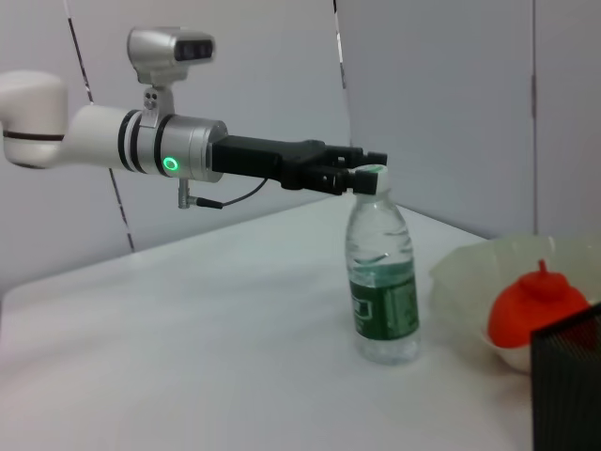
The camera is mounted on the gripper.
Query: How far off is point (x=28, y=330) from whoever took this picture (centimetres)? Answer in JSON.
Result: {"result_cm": 69.9}
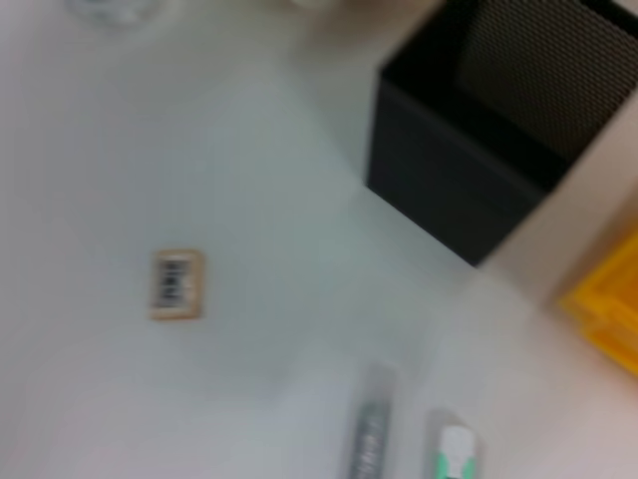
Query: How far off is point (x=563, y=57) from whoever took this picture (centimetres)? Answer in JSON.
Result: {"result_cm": 24.4}
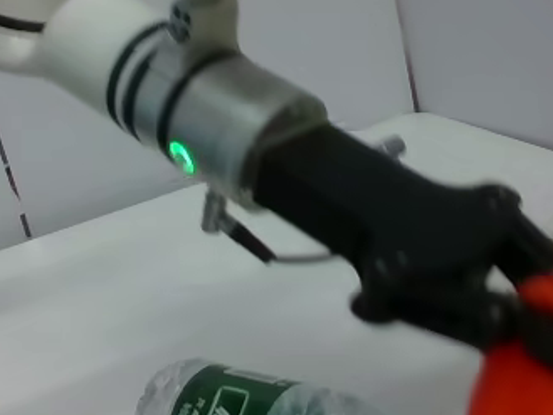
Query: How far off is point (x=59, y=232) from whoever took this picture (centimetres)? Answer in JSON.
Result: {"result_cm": 92.4}
